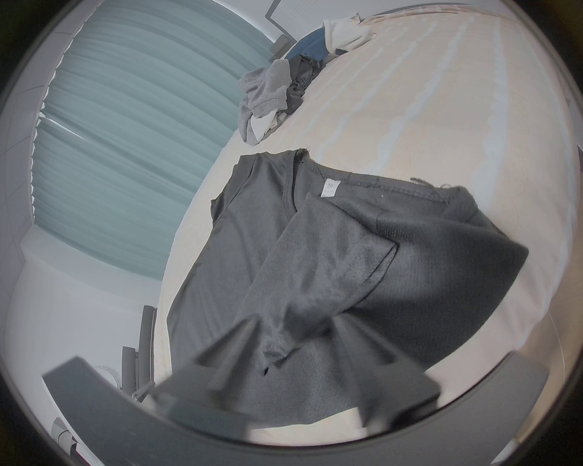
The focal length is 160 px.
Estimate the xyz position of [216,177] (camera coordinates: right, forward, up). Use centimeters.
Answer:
(-36.0, 68.9, 26.9)

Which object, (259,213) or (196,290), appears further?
(196,290)

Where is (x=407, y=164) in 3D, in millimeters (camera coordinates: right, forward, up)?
(83, 92, 49)

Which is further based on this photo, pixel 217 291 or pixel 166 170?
pixel 166 170

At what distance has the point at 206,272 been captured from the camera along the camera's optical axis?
0.280 m

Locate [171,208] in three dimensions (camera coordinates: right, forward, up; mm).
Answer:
(-1324, 1469, 271)

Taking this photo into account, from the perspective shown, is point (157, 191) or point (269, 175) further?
point (157, 191)

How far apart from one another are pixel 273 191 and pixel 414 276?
184 mm

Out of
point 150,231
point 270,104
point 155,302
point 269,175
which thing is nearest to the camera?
point 269,175

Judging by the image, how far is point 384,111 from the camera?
122 mm

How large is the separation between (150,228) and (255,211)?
2056 mm

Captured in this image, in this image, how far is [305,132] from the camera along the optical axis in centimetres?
22.0

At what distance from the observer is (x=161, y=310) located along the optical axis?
689 mm

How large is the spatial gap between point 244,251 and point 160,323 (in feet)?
2.961

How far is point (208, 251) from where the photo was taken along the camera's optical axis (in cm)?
31.4

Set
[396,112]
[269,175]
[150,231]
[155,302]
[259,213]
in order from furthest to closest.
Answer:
[155,302] > [150,231] > [269,175] > [259,213] > [396,112]

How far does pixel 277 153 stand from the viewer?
0.243 metres

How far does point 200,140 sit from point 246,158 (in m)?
1.349

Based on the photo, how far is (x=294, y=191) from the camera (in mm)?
175

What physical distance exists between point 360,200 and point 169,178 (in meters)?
1.804

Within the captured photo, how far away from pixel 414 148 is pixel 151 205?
2.055 metres

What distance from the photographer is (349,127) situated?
0.151 m

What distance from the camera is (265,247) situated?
0.565ft
